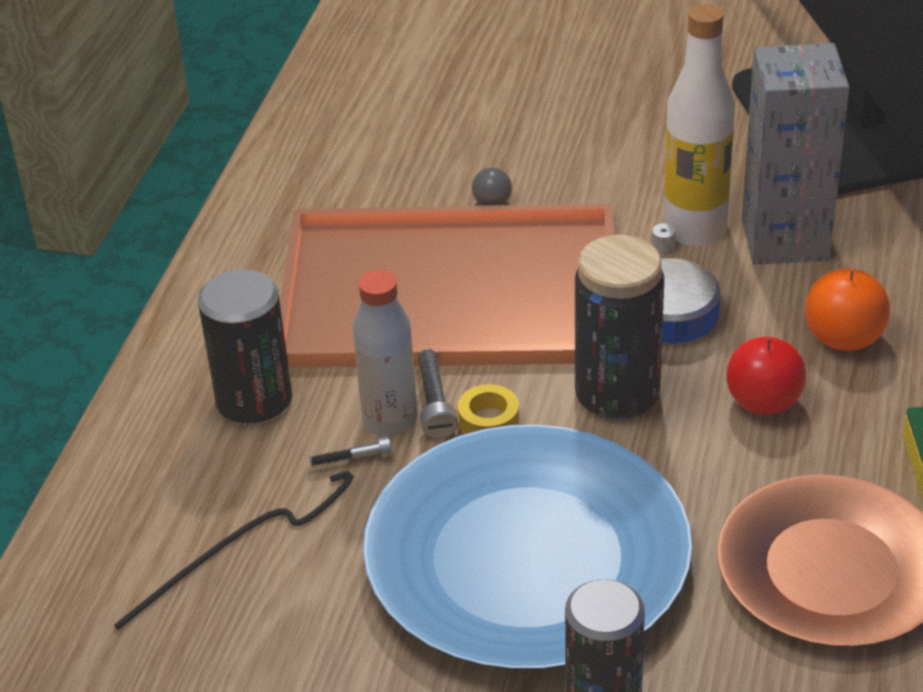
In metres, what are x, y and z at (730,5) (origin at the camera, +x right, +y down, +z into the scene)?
(0.294, -0.372, 2.059)

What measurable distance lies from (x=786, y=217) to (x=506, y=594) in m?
0.472

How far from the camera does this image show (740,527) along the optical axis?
1.464 meters

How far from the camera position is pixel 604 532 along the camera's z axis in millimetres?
1478

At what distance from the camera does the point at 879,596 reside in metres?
1.418

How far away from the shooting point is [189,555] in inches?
58.40

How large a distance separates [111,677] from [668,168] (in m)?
0.683

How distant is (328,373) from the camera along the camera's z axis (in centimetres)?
163.7

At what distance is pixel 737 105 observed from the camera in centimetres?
191.5

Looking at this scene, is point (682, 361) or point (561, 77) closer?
point (682, 361)

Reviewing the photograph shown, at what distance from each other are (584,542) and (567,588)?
0.161 feet

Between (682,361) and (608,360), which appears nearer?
(608,360)

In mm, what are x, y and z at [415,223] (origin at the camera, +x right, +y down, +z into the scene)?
(-44, -117, 1786)

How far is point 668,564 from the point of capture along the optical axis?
4.700ft

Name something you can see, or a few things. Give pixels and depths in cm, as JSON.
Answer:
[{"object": "bolt", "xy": [436, 407], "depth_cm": 155.4}, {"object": "plate", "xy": [520, 540], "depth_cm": 147.6}]

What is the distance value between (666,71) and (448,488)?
647 mm

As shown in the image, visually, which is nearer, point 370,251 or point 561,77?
point 370,251

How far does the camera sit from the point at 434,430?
5.122ft
